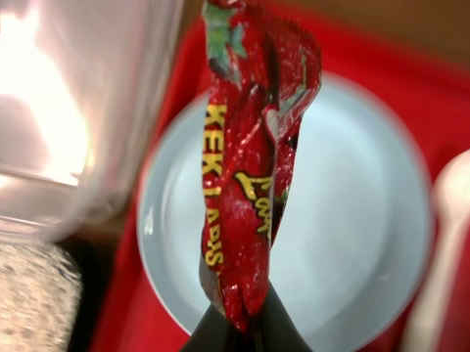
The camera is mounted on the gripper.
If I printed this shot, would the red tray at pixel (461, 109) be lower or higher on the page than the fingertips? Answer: The red tray at pixel (461, 109) is higher in the shot.
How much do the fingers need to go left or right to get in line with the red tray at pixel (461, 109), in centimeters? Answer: Close to 16.0 centimeters to the right.
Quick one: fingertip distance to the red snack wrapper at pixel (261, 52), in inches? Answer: roughly 2.7 inches
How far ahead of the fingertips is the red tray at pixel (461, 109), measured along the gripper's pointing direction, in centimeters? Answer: 16.6 centimeters more.
